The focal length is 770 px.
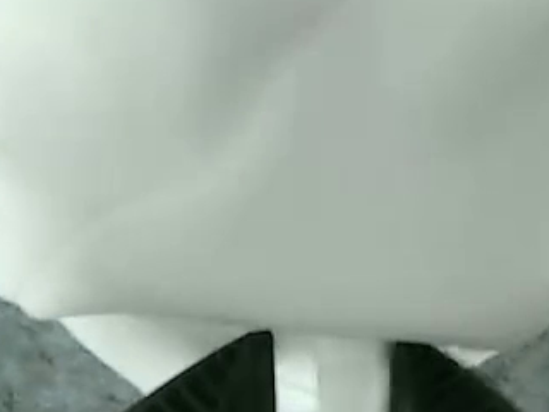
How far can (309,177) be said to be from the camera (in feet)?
0.417

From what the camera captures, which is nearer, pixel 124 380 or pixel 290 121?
pixel 290 121

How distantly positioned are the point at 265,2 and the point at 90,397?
0.284 feet

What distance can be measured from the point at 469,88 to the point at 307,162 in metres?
0.028

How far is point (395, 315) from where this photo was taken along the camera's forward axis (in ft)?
0.422

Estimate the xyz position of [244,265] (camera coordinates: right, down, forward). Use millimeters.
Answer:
(-5, 10, 131)

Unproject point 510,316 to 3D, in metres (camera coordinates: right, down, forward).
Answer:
(0.039, 0.018, 0.126)

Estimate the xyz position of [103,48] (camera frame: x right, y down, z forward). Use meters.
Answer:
(-0.028, -0.026, 0.131)

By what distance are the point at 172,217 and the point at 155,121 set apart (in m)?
0.016

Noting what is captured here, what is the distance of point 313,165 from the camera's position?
127mm

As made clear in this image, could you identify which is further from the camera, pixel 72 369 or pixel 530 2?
pixel 72 369

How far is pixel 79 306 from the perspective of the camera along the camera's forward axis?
134mm

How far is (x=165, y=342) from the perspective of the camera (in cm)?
14.1

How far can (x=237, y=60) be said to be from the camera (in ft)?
0.417

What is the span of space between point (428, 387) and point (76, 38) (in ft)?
0.262

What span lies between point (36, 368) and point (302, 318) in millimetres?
62

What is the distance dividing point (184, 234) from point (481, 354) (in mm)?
56

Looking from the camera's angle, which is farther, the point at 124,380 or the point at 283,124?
the point at 124,380

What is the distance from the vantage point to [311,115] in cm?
12.6

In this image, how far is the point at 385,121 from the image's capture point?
0.124 m

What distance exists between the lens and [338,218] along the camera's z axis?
0.418 ft
